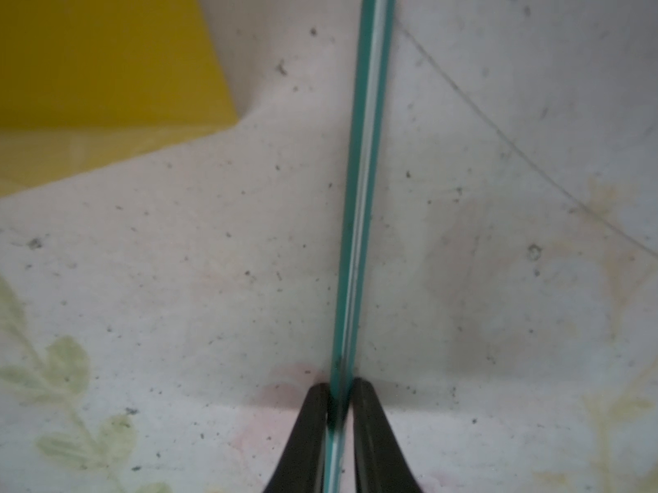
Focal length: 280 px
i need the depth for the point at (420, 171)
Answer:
Its depth is about 0.072 m.
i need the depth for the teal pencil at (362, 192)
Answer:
Its depth is about 0.073 m.
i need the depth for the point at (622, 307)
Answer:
Its depth is about 0.083 m.
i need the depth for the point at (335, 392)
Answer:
Its depth is about 0.095 m.
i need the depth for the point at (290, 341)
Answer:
Its depth is about 0.091 m.
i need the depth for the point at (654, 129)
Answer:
Its depth is about 0.066 m.
